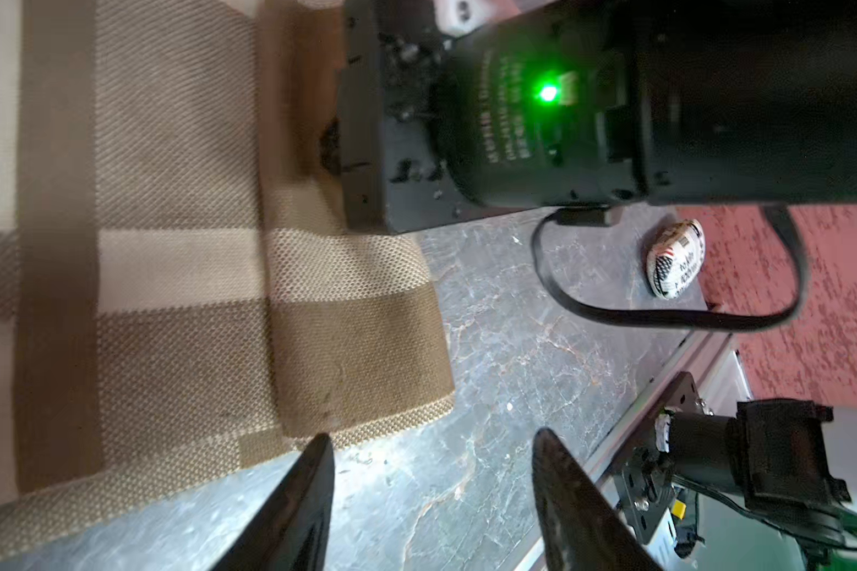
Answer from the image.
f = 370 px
Input: how far left-right is the scarf at x=168, y=138 relative to the hand
1. 12.0 centimeters to the right 2. 12.0 centimeters to the left
Output: 2. 12.0 centimeters to the left
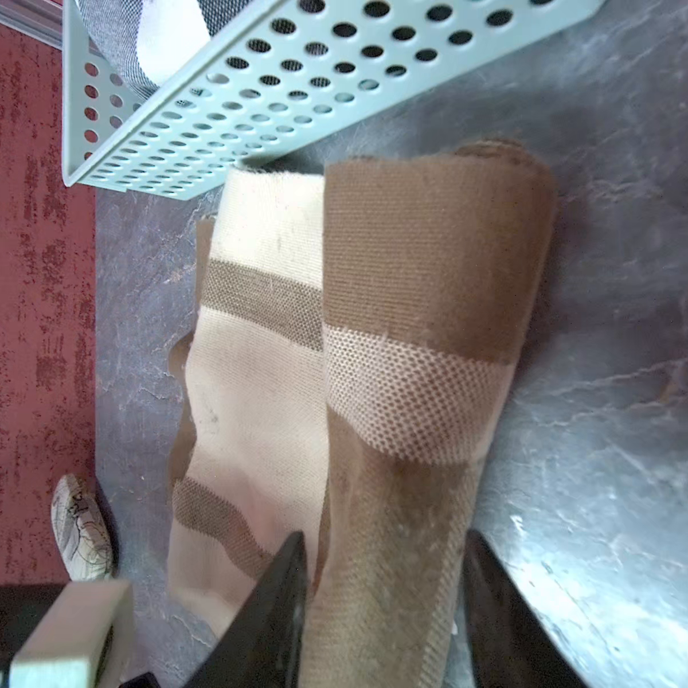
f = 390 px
Input: how far left-right is the loose roll at x=430, y=267 relative to the hand
Output: 1.4 centimeters to the right
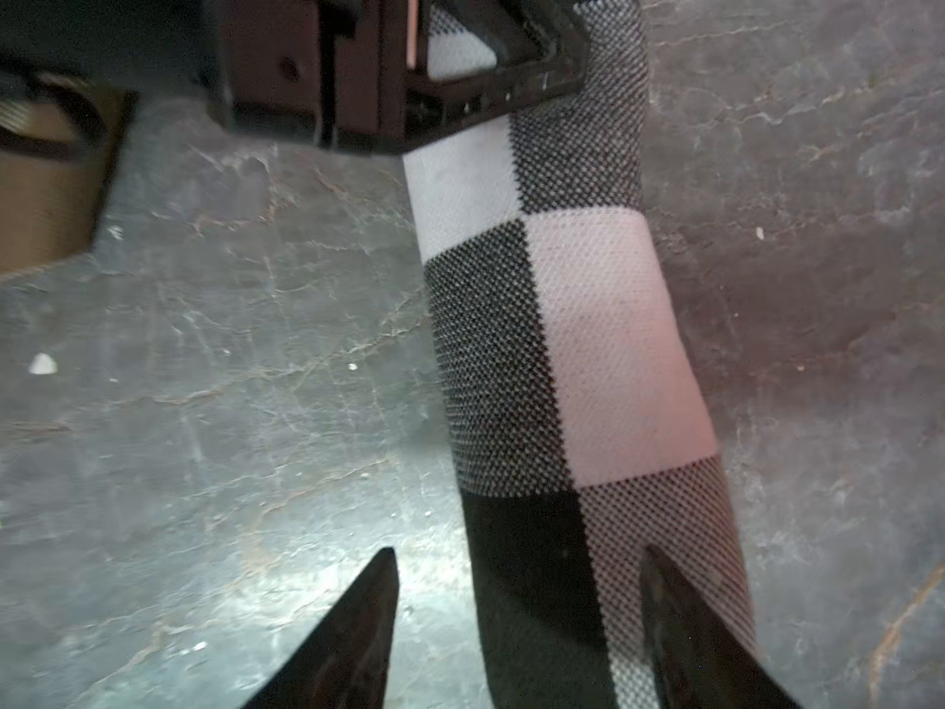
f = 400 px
Input: how far left-right is the scarf at x=568, y=344 relative to the hand
Output: 1.5 centimeters to the right
